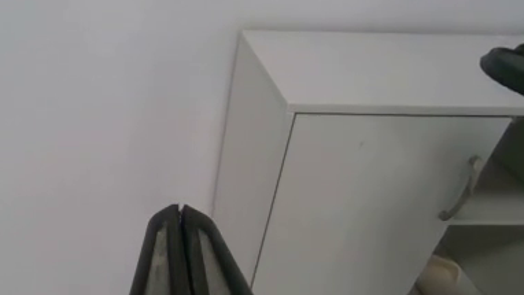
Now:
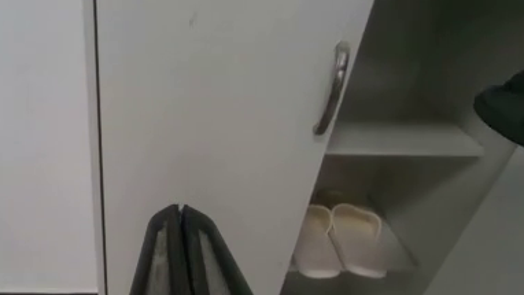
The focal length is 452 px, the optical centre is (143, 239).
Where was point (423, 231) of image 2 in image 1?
[501, 281]
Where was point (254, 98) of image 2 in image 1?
[402, 199]
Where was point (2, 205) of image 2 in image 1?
[116, 248]
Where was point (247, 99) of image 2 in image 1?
[397, 200]
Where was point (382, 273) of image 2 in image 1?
out of view
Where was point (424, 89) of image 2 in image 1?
[504, 158]
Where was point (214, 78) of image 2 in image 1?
[375, 186]
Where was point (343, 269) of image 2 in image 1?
out of view
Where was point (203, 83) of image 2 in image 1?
[366, 189]
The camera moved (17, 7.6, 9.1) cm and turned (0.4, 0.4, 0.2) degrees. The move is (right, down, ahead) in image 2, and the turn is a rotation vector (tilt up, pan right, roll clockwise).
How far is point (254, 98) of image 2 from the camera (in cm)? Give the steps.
Same point in image 1: (402, 199)
Lens distortion: small
Without the rotation = (402, 199) rotated by (-0.4, -0.4, -0.2) degrees = (398, 201)
Disparity in x = 398 - 254 = 144 px
Pixels from centre = 398 - 143 = 255 px
Depth = (focal length × move right - pixels from centre × move ahead) / disparity = (452 × 17 - 255 × 9.1) / 144 = (7684 - 2320.5) / 144 = 5363.5 / 144 = 37.2 cm
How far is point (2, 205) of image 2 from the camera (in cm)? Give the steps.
Same point in image 1: (116, 248)
Lens distortion: small
Without the rotation = (116, 248) rotated by (-0.4, -0.4, -0.2) degrees = (113, 251)
Disparity in x = 113 - 2 = 111 px
Pixels from centre = 113 - 143 = -30 px
Depth = (focal length × move right - pixels from centre × move ahead) / disparity = (452 × 17 - (-30) × 9.1) / 111 = (7684 - (-273)) / 111 = 7957 / 111 = 71.7 cm
